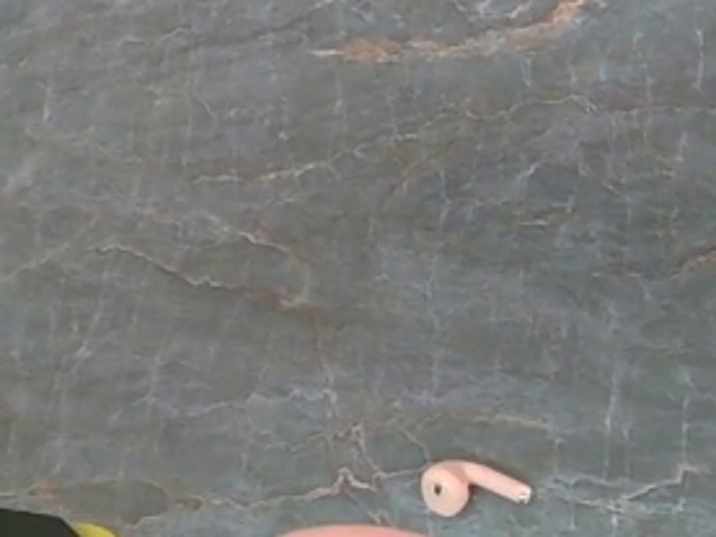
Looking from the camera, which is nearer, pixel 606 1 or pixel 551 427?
pixel 551 427

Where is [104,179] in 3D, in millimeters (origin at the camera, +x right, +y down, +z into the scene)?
(-107, -37, 420)

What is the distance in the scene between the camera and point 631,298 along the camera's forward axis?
319mm

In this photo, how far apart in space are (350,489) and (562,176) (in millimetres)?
125

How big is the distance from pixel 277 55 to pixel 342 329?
0.12 meters

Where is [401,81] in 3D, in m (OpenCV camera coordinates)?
(0.016, -0.070, 0.380)

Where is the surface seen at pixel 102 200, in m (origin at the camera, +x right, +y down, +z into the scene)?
(-0.107, -0.029, 0.417)

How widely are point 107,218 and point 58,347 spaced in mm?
57

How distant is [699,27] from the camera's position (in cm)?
34.2

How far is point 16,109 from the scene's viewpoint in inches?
17.93

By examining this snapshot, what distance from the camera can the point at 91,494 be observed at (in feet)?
1.21

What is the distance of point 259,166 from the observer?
39.1 centimetres

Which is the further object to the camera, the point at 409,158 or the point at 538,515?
the point at 409,158

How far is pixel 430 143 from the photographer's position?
1.199 feet

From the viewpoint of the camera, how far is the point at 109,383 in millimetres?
383

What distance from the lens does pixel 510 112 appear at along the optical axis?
1.173 ft

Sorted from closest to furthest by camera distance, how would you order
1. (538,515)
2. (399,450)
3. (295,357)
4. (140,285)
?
(538,515), (399,450), (295,357), (140,285)

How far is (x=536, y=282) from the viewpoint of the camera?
0.33 m

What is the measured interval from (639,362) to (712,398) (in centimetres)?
2.3

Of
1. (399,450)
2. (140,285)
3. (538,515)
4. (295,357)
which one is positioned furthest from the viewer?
(140,285)

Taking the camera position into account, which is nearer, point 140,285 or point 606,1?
point 606,1

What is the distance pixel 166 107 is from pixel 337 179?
92mm

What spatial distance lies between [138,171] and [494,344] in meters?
0.17
